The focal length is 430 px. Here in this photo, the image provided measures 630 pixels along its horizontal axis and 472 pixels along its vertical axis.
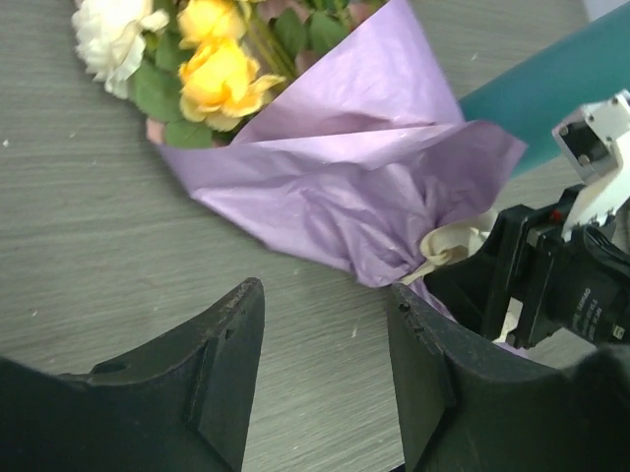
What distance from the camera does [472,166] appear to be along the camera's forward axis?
0.301m

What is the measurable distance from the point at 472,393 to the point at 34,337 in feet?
0.896

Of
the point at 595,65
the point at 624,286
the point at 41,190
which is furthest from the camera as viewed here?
the point at 595,65

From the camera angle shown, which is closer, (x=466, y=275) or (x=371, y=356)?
(x=466, y=275)

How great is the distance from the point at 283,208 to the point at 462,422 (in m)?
0.267

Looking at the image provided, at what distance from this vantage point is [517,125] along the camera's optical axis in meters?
0.353

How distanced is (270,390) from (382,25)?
0.882ft

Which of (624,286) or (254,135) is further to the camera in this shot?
(254,135)

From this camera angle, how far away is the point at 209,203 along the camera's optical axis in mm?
299

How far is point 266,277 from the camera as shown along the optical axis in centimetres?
32.8

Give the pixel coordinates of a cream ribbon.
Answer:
(450,241)

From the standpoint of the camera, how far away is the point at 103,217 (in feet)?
0.934

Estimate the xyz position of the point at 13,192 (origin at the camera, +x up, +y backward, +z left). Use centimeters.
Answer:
(2.7, -26.4, 18.4)

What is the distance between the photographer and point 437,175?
12.64 inches

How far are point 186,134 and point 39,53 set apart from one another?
10.9 cm

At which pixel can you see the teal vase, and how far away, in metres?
(583,84), 0.305 metres

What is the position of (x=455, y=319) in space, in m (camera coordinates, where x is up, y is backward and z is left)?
(-0.059, -0.299, -0.100)

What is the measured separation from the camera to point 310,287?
34.3cm

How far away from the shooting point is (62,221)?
0.273 m
